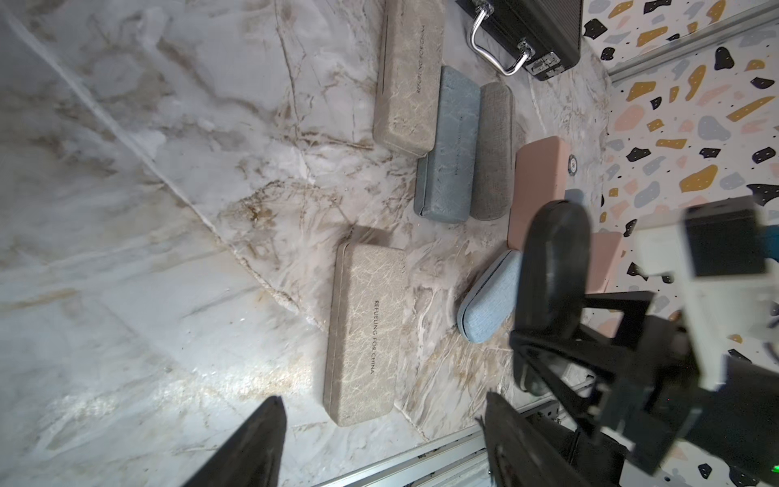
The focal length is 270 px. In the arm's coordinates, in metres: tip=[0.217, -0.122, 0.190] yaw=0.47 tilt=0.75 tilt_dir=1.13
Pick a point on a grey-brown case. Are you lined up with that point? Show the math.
Grey-brown case: pixel (371, 281)
Where the gripper would land if lowered straight down: (263, 309)
Gap right in the image ~ 0.087 m
Gap up in the image ~ 0.019 m
Image right, in the arm's axes = (cos(yaw), sin(yaw)) = (cos(0.47), sin(0.47)) = (0.892, 0.453)
Image up, in the arm's axes = (-sin(yaw), cos(yaw)) = (-0.453, 0.892)
Move = gap right * image right + gap up * image up = 0.087 * (0.892, 0.453) + 0.019 * (-0.453, 0.892) = (0.069, 0.056) m
New position = tip + move = (0.217, -0.122) + (0.069, 0.056) = (0.286, -0.066) m
Distance to move = sqrt(0.069**2 + 0.056**2) = 0.089 m
Lined up (within 0.02 m)? 0.089 >= 0.02, so no
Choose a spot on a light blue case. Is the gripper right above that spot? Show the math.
Light blue case: pixel (488, 305)
Where the gripper would land if lowered straight down: (263, 309)
Gap right in the image ~ 0.266 m
Gap up in the image ~ -0.025 m
Image right, in the arm's axes = (cos(yaw), sin(yaw)) = (cos(0.47), sin(0.47)) = (0.892, 0.453)
Image up, in the arm's axes = (-sin(yaw), cos(yaw)) = (-0.453, 0.892)
Move = gap right * image right + gap up * image up = 0.266 * (0.892, 0.453) + (-0.025) * (-0.453, 0.892) = (0.249, 0.098) m
New position = tip + move = (0.217, -0.122) + (0.249, 0.098) = (0.466, -0.024) m
Distance to move = sqrt(0.249**2 + 0.098**2) = 0.268 m
Lined up (within 0.02 m)? 0.268 >= 0.02, so no
